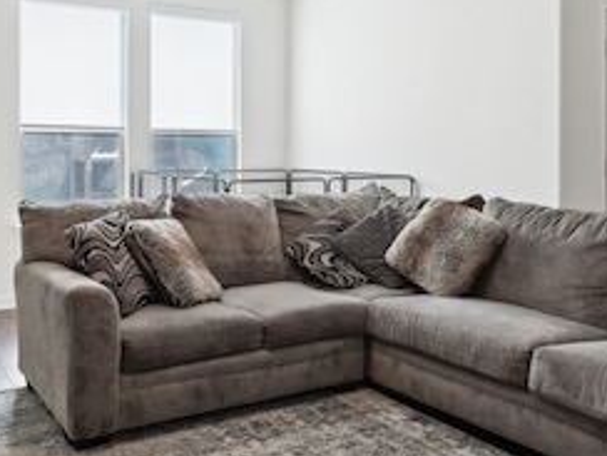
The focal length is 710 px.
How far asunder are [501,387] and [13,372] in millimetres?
2279

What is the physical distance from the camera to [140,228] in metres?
3.09

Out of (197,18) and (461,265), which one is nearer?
(461,265)

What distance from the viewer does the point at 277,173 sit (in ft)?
20.7

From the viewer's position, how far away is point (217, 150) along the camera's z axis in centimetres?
605

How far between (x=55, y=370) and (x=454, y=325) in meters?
1.55

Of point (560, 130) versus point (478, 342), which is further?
point (560, 130)

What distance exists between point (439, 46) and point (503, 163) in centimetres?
94

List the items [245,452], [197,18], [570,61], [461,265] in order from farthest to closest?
[197,18] > [570,61] > [461,265] > [245,452]

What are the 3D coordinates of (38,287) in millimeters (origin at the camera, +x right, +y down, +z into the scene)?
(-1095, 241, 2859)

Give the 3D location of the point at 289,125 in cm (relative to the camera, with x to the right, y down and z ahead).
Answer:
(-15, -94, 640)

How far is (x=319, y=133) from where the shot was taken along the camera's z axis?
6022mm

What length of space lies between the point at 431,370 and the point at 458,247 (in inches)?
25.1

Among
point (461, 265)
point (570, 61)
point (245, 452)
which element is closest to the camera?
point (245, 452)

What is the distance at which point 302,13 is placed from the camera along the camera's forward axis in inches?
242

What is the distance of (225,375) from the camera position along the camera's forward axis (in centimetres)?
295

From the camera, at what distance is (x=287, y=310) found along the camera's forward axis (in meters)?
3.12

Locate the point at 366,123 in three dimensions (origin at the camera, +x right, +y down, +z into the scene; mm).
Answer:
(464, -820, 5521)

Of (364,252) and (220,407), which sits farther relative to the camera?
(364,252)

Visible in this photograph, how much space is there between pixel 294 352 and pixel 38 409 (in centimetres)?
111

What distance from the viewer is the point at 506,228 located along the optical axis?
347 cm

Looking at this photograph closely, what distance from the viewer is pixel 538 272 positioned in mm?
3254

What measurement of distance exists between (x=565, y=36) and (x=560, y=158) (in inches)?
27.3
